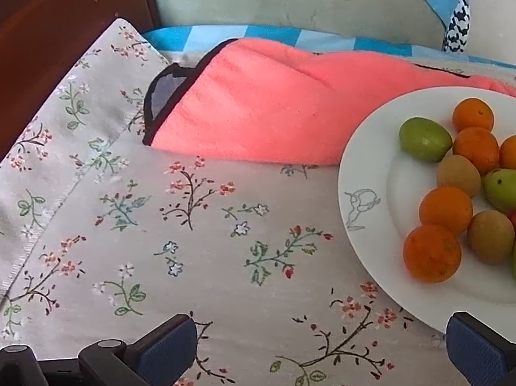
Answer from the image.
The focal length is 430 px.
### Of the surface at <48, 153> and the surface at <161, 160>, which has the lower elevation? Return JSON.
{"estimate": "surface at <161, 160>"}

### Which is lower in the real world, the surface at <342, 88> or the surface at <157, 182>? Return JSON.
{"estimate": "surface at <157, 182>"}

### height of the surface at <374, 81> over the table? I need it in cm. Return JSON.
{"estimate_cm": 2}

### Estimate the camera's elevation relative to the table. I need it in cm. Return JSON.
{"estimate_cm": 22}

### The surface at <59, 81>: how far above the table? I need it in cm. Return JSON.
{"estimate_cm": 4}

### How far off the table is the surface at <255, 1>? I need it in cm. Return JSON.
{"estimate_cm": 2}

